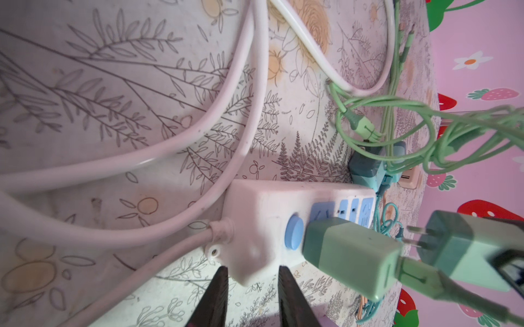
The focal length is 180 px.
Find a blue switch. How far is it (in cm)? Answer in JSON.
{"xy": [293, 232], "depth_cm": 10.7}
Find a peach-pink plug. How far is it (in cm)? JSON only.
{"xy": [409, 178], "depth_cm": 34.0}
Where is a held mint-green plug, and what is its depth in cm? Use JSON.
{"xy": [459, 246], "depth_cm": 10.7}
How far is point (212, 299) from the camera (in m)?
0.068
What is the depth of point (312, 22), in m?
0.138
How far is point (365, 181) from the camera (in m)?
0.205
